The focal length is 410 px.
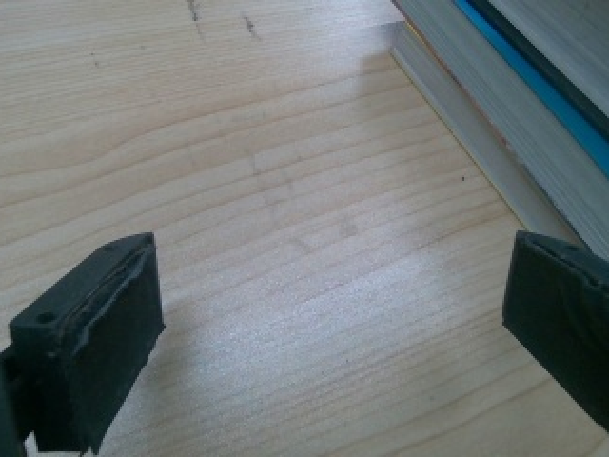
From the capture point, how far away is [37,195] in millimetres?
126

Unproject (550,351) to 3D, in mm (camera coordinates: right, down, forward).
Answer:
(48, 24, 82)

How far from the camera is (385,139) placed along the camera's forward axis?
0.501ft

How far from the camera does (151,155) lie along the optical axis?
13.8 centimetres

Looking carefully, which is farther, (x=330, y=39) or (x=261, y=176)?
(x=330, y=39)

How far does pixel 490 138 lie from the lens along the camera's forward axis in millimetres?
142

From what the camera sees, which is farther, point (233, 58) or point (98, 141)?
point (233, 58)

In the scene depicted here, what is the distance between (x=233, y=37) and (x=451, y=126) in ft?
0.311

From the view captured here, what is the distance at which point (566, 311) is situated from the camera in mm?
78

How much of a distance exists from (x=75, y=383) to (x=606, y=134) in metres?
0.136

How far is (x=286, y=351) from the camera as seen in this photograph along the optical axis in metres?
0.114

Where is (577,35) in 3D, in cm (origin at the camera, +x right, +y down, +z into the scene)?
(7.5, -5.3, 11.6)

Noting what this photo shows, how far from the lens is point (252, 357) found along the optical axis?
0.369ft

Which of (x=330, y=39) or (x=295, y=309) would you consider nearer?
(x=295, y=309)

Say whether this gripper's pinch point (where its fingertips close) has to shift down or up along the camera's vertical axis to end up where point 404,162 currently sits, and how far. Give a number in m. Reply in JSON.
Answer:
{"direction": "up", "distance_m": 0.031}

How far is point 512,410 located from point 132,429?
0.331ft

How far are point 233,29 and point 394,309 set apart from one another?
0.130 metres

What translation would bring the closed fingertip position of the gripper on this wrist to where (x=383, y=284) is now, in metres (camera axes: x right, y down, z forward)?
(0.019, 0.010, 0.013)

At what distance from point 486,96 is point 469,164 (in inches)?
0.99

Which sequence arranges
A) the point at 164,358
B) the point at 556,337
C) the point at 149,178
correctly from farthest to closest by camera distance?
1. the point at 149,178
2. the point at 164,358
3. the point at 556,337

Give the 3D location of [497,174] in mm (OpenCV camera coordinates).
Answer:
(66, -19, 145)

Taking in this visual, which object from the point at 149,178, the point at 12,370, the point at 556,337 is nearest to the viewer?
the point at 12,370

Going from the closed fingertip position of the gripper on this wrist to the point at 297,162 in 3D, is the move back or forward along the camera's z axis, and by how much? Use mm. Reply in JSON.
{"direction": "forward", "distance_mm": 30}

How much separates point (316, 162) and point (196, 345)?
2.84 inches

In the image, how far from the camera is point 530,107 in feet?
0.406

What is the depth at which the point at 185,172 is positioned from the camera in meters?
0.136

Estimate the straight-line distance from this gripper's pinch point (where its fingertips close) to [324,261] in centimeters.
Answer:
1.4
